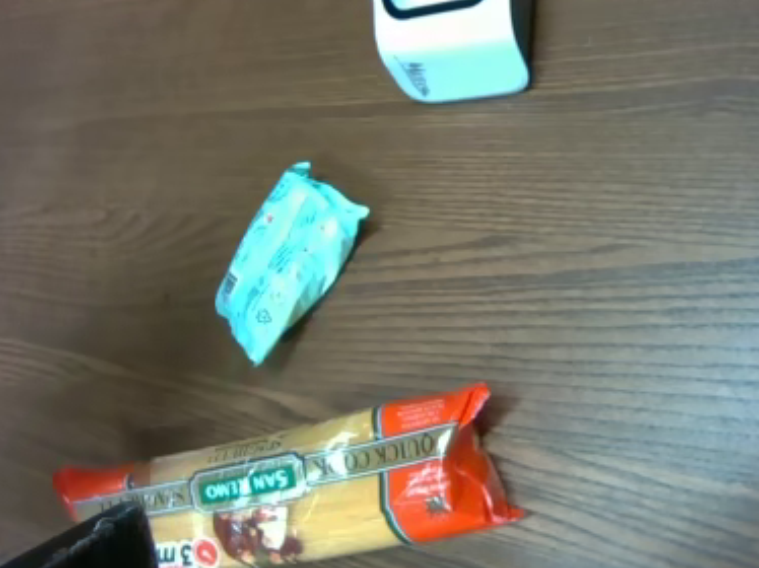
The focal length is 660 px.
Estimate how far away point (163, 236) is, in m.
0.527
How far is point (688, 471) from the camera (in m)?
0.334
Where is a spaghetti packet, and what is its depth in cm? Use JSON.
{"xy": [368, 481], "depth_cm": 35.7}
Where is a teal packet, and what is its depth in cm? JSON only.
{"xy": [297, 244], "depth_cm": 43.6}
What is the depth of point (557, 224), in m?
0.394
